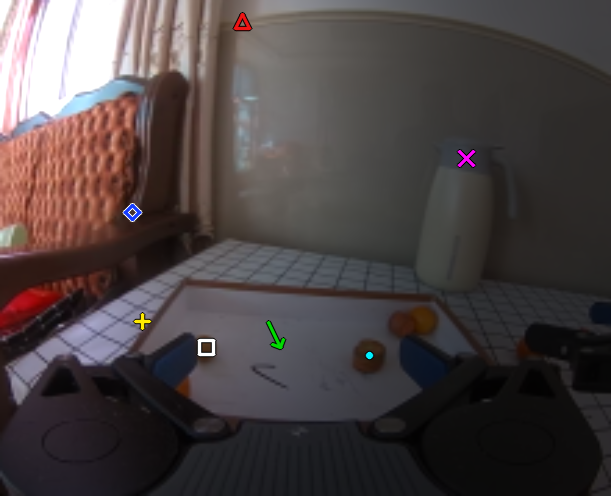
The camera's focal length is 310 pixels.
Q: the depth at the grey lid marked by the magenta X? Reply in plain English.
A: Its depth is about 0.459 meters.
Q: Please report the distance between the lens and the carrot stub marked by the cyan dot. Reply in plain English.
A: About 0.293 meters from the camera.
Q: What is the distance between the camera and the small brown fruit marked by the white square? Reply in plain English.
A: It's 0.284 meters away.
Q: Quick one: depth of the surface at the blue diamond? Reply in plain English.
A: About 0.561 meters from the camera.
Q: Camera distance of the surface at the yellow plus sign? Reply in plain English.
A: Estimated at 0.347 meters.
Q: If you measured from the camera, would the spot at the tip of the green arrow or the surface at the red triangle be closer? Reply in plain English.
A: The spot at the tip of the green arrow is closest.
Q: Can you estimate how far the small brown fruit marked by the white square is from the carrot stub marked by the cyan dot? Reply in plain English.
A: Approximately 0.163 meters.
